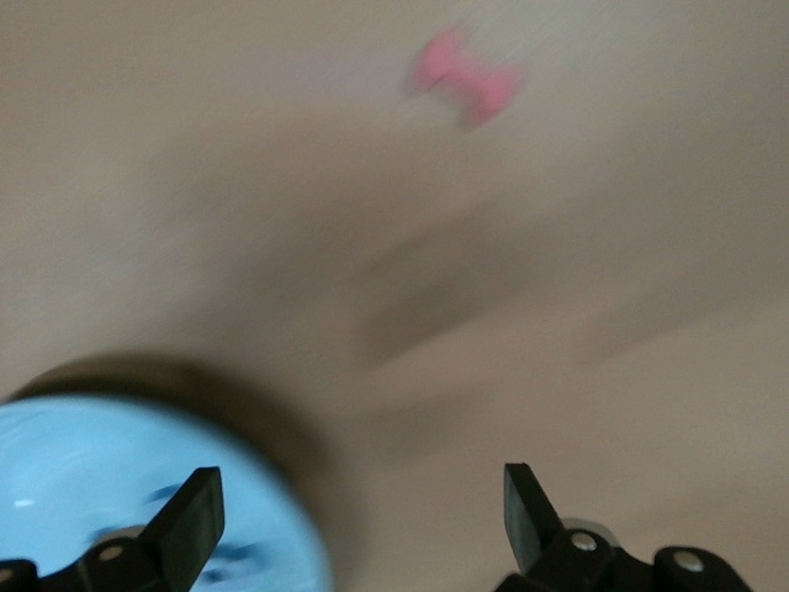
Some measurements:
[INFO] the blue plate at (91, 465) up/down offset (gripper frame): down: 2.4 cm
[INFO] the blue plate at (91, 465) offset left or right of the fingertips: left: 12.9 cm
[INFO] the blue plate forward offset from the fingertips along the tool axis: 5.3 cm
